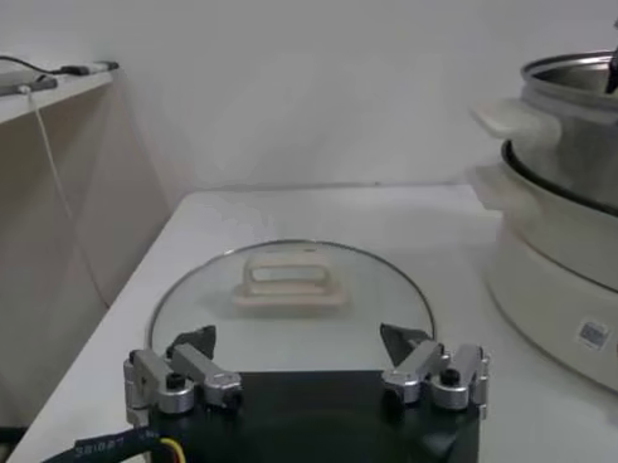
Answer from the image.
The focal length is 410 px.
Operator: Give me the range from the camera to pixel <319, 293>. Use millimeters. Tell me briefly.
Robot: About 406 mm.
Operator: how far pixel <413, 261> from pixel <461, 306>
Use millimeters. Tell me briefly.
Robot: Looks like 92 mm.
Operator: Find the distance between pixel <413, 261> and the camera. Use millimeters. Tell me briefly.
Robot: I'd say 511 mm.
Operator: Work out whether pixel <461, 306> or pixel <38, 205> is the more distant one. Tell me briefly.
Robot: Pixel <38, 205> is the more distant one.
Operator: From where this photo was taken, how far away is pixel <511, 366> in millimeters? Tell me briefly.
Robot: About 363 mm.
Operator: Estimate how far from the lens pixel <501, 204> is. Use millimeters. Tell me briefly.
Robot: About 350 mm.
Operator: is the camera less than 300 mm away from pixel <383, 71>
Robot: No
